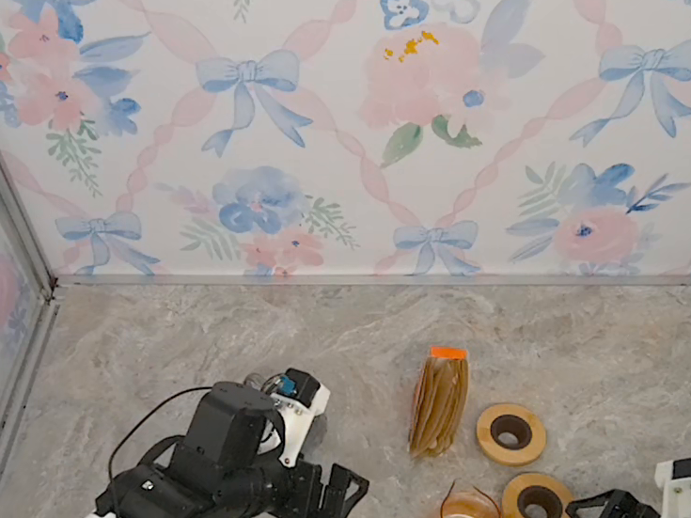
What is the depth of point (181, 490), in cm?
57.4
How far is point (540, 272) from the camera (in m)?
1.288
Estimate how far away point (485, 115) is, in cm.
104.7
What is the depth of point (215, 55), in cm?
98.0
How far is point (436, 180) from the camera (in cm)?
113.2
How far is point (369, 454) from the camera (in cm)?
102.5
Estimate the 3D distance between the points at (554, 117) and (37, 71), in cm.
74.9
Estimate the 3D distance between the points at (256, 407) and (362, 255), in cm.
69.0
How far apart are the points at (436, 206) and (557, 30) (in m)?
0.327
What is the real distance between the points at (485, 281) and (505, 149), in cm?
26.1
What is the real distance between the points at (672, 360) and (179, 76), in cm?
88.6
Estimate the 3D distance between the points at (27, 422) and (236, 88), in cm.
58.7
